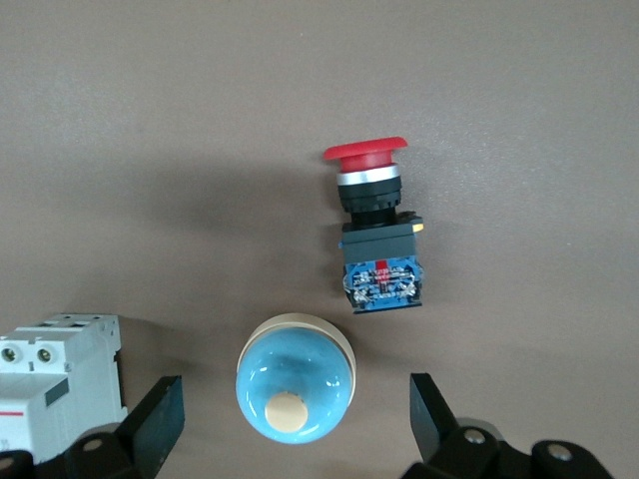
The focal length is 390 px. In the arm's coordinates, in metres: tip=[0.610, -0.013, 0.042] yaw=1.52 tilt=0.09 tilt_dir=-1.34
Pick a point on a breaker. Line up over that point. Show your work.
Breaker: at (60, 370)
Spot straight below the gripper: (301, 362)
Gap right in the picture ≈ -0.111 m
Gap up in the picture ≈ -0.002 m
Picture right, in the arm's axes = (cos(yaw), sin(yaw)) = (cos(1.52), sin(1.52)) = (0.051, 0.999)
Picture up, in the arm's axes = (-sin(yaw), cos(yaw)) = (-0.999, 0.051)
Move = gap right × picture right + gap up × picture up = -0.111 × (0.051, 0.999) + (-0.002) × (-0.999, 0.051) = (-0.004, -0.111) m
Target = tip + move = (0.610, -0.013) + (-0.004, -0.111) = (0.606, -0.124) m
Distance to move = √((-0.004)² + (-0.111)²) = 0.111 m
Lined up before the move (within 0.02 m)? 0.111 ≥ 0.02, so no
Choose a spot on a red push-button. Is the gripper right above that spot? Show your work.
Red push-button: at (372, 231)
Spot straight below the gripper: (301, 362)
Gap right in the picture ≈ 0.033 m
Gap up in the picture ≈ 0.062 m
Picture right, in the arm's axes = (cos(yaw), sin(yaw)) = (cos(1.52), sin(1.52)) = (0.051, 0.999)
Picture up, in the arm's axes = (-sin(yaw), cos(yaw)) = (-0.999, 0.051)
Move = gap right × picture right + gap up × picture up = 0.033 × (0.051, 0.999) + 0.062 × (-0.999, 0.051) = (-0.060, 0.036) m
Target = tip + move = (0.610, -0.013) + (-0.060, 0.036) = (0.550, 0.023) m
Distance to move = √((-0.060)² + 0.036²) = 0.070 m
Lined up (within 0.02 m)? 0.070 ≥ 0.02, so no
